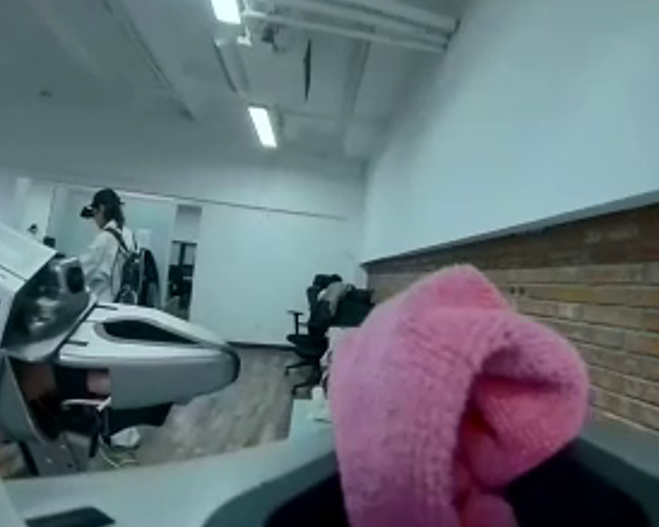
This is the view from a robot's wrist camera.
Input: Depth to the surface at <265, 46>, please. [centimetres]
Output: 249 cm from the camera.
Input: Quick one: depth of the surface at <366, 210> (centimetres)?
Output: Looks like 509 cm.
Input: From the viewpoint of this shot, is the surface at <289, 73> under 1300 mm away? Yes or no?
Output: no
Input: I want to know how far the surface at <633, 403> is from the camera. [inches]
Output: Maybe 25 in.
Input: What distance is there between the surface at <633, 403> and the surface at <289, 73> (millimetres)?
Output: My estimate is 3074 mm.
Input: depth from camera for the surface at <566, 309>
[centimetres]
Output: About 94 cm.
